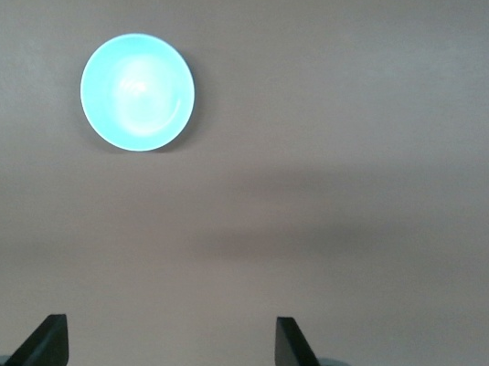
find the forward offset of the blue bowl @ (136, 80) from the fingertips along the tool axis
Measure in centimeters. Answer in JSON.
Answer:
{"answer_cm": 26.4}
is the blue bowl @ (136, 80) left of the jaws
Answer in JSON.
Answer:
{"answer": true}
